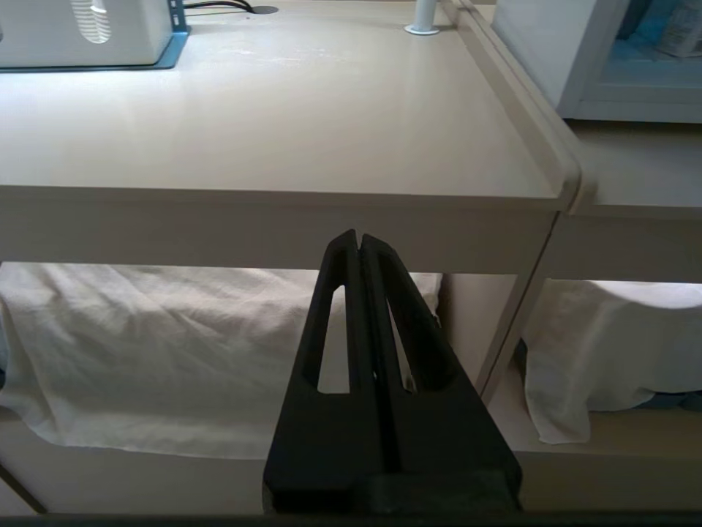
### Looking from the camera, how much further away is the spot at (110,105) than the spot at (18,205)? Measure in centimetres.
approximately 11.8 cm

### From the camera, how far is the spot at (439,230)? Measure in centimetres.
approximately 46.5 cm

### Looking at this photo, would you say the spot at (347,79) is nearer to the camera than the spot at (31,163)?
no

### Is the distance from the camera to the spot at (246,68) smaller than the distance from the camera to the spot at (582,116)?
no

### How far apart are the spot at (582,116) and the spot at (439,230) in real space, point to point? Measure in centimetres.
approximately 21.8 cm

